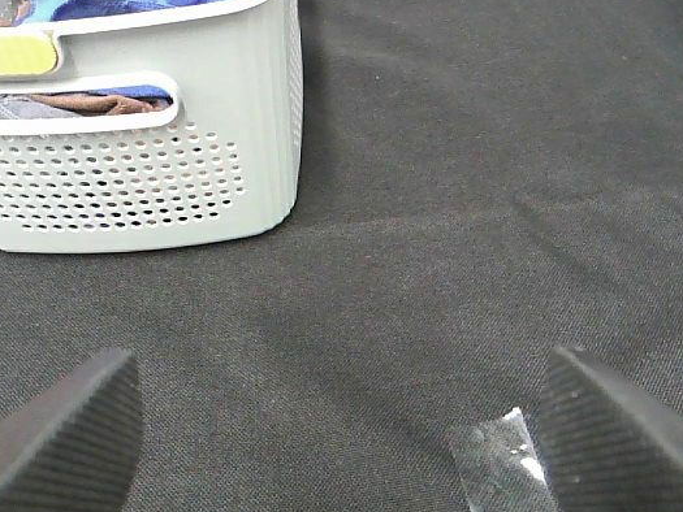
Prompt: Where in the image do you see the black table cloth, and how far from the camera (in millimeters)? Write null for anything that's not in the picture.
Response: (513,203), 487 millimetres

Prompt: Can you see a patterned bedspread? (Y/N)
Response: N

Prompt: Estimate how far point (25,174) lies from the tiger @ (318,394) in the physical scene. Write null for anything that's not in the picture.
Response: null

